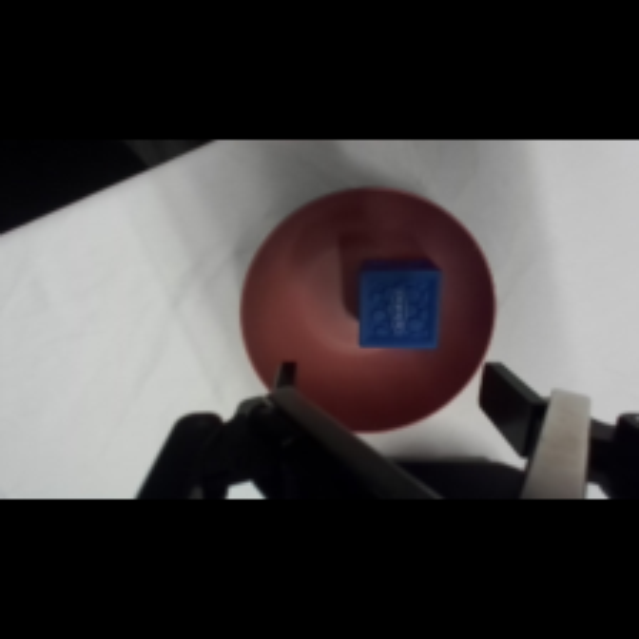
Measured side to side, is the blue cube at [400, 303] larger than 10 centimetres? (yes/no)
no
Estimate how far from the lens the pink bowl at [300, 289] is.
around 27.9 centimetres
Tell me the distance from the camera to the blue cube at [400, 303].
around 23.0 centimetres
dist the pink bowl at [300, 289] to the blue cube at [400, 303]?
around 8.6 centimetres
